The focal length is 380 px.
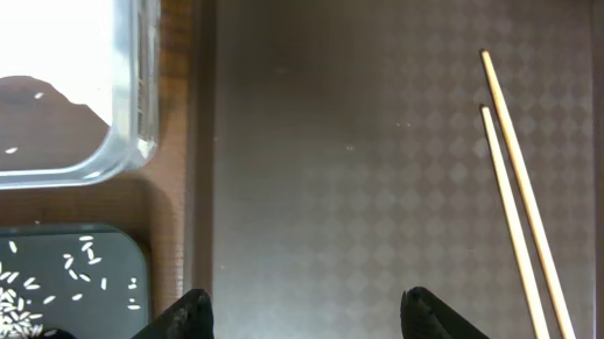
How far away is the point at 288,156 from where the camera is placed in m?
0.238

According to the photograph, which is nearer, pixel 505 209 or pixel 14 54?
pixel 14 54

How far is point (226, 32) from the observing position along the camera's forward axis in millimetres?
236

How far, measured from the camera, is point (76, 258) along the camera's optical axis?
21.7 centimetres

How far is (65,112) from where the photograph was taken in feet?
0.724

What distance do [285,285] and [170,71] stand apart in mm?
149

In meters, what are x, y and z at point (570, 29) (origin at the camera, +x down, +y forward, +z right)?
(-0.103, 0.274, 0.198)

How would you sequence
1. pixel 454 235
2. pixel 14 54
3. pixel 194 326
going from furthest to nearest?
pixel 454 235
pixel 14 54
pixel 194 326

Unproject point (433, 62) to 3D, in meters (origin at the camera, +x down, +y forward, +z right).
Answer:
(-0.073, 0.256, 0.089)

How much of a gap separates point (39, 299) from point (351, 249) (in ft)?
0.600

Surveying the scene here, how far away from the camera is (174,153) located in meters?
0.229

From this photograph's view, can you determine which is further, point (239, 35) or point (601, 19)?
point (601, 19)

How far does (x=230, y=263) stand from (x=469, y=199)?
0.164 metres

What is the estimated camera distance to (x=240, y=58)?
236mm

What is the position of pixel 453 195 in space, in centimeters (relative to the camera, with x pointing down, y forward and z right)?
(1.7, 25.4, 10.2)

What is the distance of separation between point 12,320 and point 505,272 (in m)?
0.306

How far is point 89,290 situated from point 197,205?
0.077 m

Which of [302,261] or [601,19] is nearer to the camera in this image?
[302,261]

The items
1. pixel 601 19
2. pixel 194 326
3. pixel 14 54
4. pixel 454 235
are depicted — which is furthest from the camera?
pixel 601 19

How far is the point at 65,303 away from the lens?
0.214 m

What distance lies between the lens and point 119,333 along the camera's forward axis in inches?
8.60

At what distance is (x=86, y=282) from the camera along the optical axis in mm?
217

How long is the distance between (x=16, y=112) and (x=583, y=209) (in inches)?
14.82
